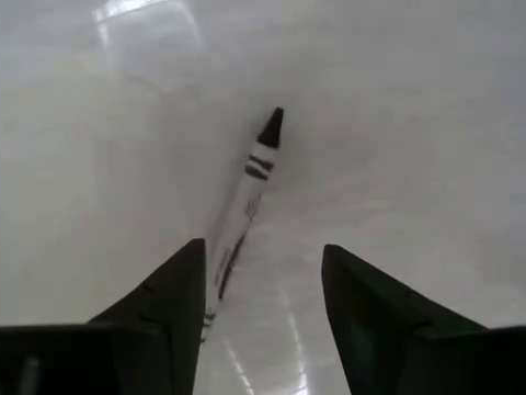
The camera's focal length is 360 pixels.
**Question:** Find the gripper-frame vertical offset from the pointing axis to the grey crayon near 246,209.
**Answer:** 0.8 cm up

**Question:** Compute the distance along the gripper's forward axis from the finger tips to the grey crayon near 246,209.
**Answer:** 2.1 cm

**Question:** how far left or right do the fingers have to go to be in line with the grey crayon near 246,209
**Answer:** 0.6 cm left

